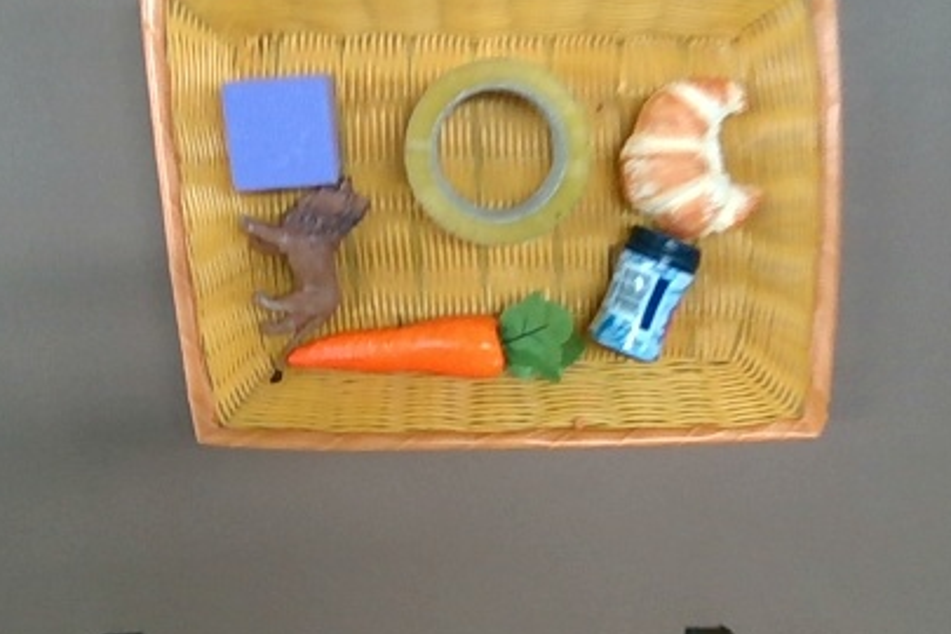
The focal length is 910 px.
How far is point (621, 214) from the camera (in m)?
0.593
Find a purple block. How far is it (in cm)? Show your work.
Pixel: (278, 120)
Opposite edges: (276, 77), (286, 189)
Size in pixels = sqrt((286 - 276)^2 + (189 - 77)^2) = 112 px
True size: about 6.3 cm
Distance = focal length * true size / size in pixels = 910 * 6.3 / 112 = 51.2 cm
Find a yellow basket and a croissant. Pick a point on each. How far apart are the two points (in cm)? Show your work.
Yellow basket: pixel (618, 27), depth: about 55.7 cm
Croissant: pixel (675, 179), depth: about 54.5 cm
Offset in the image plane: about 10.1 cm
Depth offset = 55.7 - 54.5 = 1.2 cm
Straight-line distance = sqrt(offset in the image plane^2 + depth offset^2) = sqrt(10.1^2 + 1.2^2) = 10.2 cm
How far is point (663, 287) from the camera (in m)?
0.561
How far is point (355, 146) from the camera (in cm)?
58.3
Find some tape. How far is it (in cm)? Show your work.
Pixel: (487, 76)
Opposite edges: (405, 151), (590, 151)
Size in pixels = 590 - 405 = 185 px
True size: about 11.4 cm
Distance = focal length * true size / size in pixels = 910 * 11.4 / 185 = 56.1 cm
